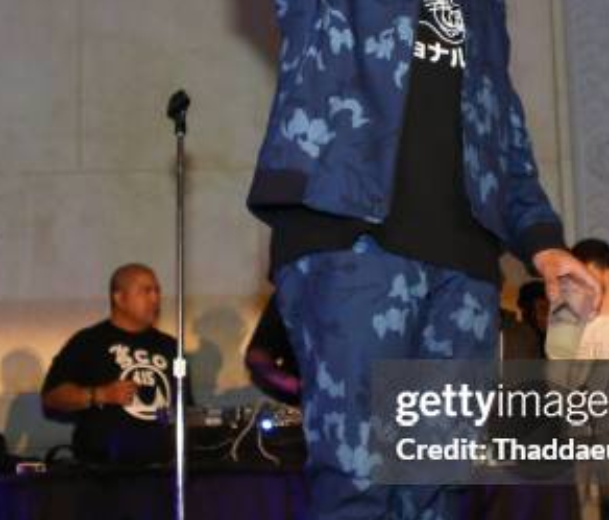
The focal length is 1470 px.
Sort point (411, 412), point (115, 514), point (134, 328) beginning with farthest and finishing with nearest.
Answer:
point (134, 328) → point (115, 514) → point (411, 412)

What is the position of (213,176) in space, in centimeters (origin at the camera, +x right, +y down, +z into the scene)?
(-39, -36, 634)

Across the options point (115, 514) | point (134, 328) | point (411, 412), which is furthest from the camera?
point (134, 328)

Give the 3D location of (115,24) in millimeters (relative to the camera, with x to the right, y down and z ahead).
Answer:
(-832, -1038, 6443)

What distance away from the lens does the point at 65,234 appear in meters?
6.28

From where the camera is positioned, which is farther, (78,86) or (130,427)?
(78,86)

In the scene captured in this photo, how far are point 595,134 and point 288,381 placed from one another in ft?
6.61

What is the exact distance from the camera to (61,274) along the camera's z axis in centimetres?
625

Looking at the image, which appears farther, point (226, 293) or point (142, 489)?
point (226, 293)

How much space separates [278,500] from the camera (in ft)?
15.2

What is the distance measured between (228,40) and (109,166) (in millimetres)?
765

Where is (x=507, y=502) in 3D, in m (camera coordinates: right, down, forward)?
(0.66, 0.78, 4.79)

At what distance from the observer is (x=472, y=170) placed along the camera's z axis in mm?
2711

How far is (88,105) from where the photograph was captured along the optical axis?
6.38m

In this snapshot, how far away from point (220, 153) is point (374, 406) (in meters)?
3.91

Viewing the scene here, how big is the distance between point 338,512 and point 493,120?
0.82 m

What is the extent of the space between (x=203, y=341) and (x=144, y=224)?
57 cm

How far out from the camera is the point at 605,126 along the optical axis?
6402 millimetres

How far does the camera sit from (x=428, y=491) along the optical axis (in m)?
2.61

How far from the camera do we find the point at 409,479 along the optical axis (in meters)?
2.59

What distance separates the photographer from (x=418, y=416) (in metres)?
2.57

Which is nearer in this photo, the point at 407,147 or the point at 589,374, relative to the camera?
the point at 407,147

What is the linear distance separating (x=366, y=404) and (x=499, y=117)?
679mm
